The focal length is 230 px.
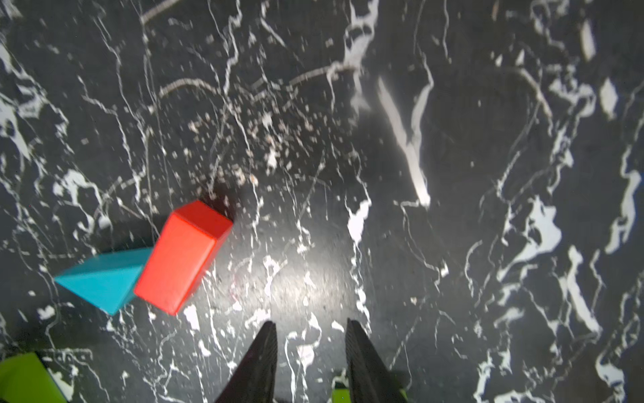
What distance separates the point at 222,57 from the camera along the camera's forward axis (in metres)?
0.13

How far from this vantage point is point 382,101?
0.14m

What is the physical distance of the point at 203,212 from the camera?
14.3 cm

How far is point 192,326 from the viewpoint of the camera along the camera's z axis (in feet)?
0.58

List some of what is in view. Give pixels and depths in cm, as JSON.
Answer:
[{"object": "red block", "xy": [183, 256], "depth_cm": 13.1}]

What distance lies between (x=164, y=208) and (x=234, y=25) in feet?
0.38

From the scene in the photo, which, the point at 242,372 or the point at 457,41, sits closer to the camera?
the point at 242,372

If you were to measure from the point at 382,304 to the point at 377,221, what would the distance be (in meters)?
0.06

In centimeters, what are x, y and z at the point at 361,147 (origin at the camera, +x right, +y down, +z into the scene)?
(3.0, -3.3, 14.4)

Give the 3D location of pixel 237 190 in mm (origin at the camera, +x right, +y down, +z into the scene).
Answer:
(-51, -8, 151)

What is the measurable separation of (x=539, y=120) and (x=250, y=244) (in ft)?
0.66

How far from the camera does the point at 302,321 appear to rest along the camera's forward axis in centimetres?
17.3

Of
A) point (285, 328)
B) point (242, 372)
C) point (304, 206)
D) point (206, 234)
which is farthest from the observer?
point (285, 328)

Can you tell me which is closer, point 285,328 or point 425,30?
point 425,30

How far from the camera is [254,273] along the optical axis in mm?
164

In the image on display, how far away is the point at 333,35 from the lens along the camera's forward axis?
0.429 feet

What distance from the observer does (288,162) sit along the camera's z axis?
0.15 meters

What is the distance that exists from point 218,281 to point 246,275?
0.073 feet
